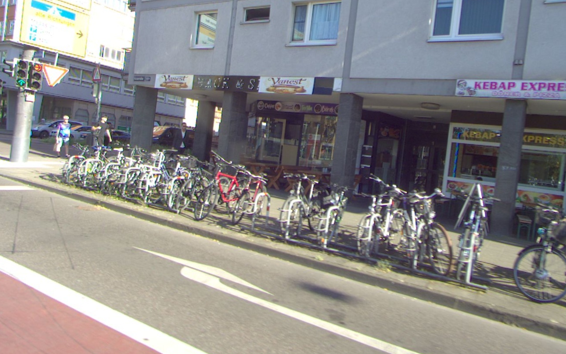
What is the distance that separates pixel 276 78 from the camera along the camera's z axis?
43.8 feet

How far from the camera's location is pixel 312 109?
51.1 feet

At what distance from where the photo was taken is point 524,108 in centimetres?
974

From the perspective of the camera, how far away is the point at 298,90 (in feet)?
42.2

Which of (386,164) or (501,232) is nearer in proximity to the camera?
(501,232)

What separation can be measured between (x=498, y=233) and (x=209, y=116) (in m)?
13.9

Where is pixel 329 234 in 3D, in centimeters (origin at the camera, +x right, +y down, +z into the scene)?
(78, 92, 727)

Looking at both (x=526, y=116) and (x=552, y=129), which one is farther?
(x=552, y=129)

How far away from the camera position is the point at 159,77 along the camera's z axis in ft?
53.3

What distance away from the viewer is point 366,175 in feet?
49.3

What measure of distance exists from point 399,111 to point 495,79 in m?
4.45

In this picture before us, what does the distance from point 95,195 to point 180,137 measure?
7148 mm

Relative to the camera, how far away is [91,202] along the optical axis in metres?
9.06

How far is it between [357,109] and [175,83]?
716 centimetres

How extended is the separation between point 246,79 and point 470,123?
280 inches

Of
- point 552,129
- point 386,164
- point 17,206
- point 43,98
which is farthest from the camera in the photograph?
point 43,98

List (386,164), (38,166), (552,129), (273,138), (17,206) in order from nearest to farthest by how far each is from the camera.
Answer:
(17,206) < (552,129) < (38,166) < (386,164) < (273,138)

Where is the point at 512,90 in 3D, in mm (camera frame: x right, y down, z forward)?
(5264, -1902, 9647)

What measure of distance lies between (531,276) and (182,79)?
12697 millimetres

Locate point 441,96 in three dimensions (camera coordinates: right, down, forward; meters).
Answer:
(4.04, -1.96, 10.78)

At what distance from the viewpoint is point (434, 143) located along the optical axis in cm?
1675

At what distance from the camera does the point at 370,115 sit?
15.2 metres
